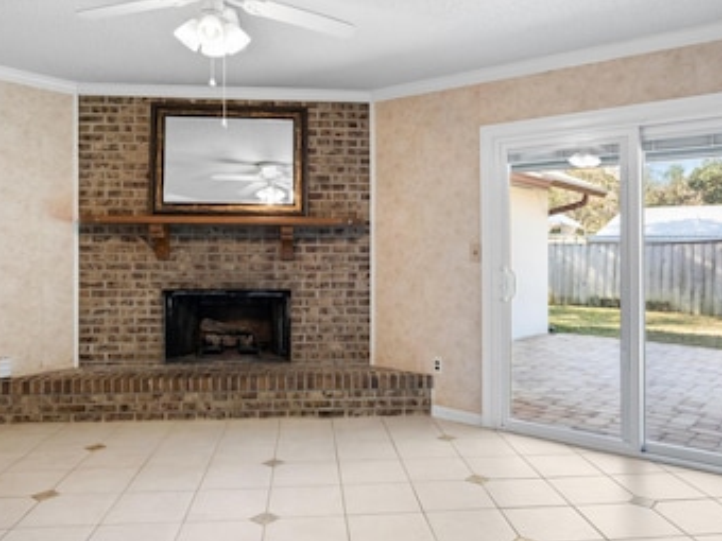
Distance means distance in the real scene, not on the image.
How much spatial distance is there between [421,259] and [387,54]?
158 centimetres

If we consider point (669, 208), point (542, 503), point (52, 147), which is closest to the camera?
point (542, 503)

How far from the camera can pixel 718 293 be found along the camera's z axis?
346 centimetres

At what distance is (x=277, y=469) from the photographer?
3.51 metres

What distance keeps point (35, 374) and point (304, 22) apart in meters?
3.47

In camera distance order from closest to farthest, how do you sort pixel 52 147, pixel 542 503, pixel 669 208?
pixel 542 503 < pixel 669 208 < pixel 52 147

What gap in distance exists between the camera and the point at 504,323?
168 inches

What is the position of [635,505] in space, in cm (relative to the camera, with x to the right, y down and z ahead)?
(138, 117, 297)

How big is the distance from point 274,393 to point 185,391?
2.18 feet

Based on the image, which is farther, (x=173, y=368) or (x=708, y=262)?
(x=173, y=368)

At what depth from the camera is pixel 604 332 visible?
3.86 meters

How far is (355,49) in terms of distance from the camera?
380cm

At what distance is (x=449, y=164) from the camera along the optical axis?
4449 mm

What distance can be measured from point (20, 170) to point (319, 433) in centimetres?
299

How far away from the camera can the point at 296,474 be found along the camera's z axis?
11.3 feet

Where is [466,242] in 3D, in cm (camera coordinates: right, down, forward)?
(79, -21, 439)

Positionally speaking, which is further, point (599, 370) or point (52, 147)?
point (52, 147)

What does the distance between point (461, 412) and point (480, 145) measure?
1.99 m

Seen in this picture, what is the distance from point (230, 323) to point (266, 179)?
127cm

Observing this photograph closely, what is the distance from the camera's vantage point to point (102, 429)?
4328mm

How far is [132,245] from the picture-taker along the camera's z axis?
488 cm

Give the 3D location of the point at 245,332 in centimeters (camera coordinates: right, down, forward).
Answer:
(-98, 51, 509)
